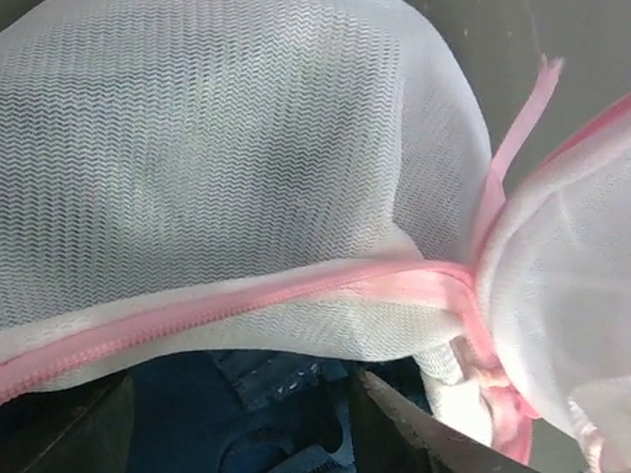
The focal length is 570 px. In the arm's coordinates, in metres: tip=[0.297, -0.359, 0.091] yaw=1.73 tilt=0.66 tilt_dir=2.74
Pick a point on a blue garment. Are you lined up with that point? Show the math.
Blue garment: pixel (243, 450)
Where the gripper would land if lowered straight down: (237, 387)
Gap right in the image ≈ 0.000 m
Gap up in the image ≈ -0.017 m
Image right, in the arm's axes = (cos(yaw), sin(yaw)) = (cos(1.73), sin(1.73)) = (-0.159, 0.987)
Image up, in the arm's axes = (-sin(yaw), cos(yaw)) = (-0.987, -0.159)
Move = gap right × image right + gap up × image up = 0.000 × (-0.159, 0.987) + (-0.017) × (-0.987, -0.159) = (0.017, 0.003) m
Goal = tip + move = (0.297, -0.359) + (0.017, 0.003) = (0.314, -0.356) m
Distance to move = √(0.017² + 0.003²) = 0.017 m
Lined up (within 0.02 m)? 0.017 < 0.02, so yes
